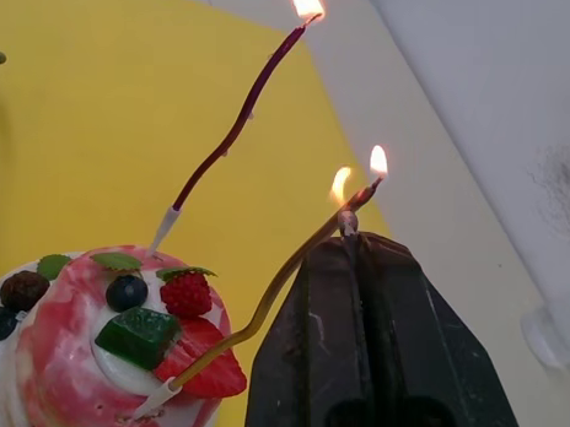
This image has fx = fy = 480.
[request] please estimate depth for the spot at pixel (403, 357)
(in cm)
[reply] 6.2
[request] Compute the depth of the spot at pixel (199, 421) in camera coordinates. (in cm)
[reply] 20.2
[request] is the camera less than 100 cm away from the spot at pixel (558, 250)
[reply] Yes.
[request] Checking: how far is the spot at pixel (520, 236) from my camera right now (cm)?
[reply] 68.0
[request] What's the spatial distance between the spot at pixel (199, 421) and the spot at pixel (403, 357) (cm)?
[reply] 16.3
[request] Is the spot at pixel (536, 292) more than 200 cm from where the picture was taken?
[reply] No.
